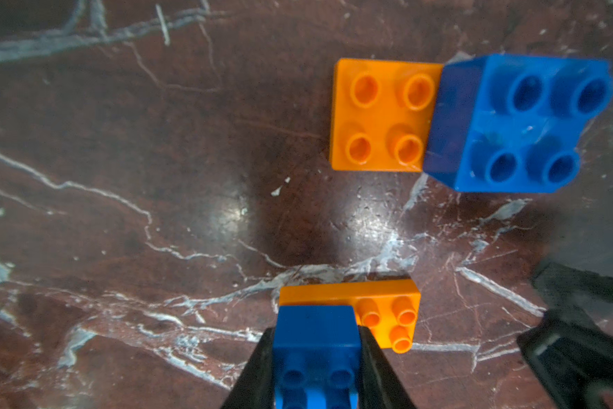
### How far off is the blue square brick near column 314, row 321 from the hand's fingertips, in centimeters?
~0.9 cm

